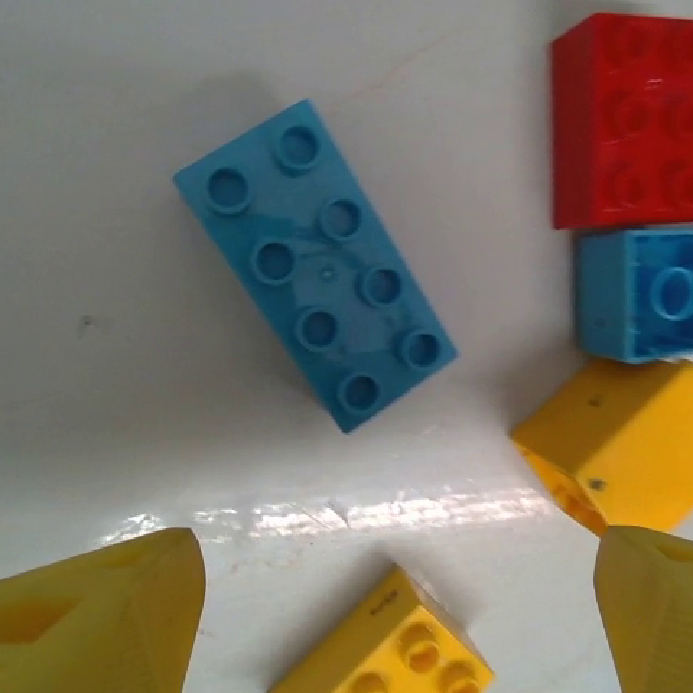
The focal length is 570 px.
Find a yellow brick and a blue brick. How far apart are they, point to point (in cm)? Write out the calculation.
Yellow brick: pixel (627, 446), depth ≈ 12.9 cm
Blue brick: pixel (277, 198), depth ≈ 11.2 cm
Difference in the image plane ≈ 9.3 cm
Depth difference = 12.9 - 11.2 = 1.7 cm
Straight-line distance = sqrt(difference in the image plane^2 + depth difference^2) = sqrt(9.3^2 + 1.7^2) = 9.5 cm
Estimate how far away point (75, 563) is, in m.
0.078
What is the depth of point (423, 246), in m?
0.142
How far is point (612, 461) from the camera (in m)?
0.128
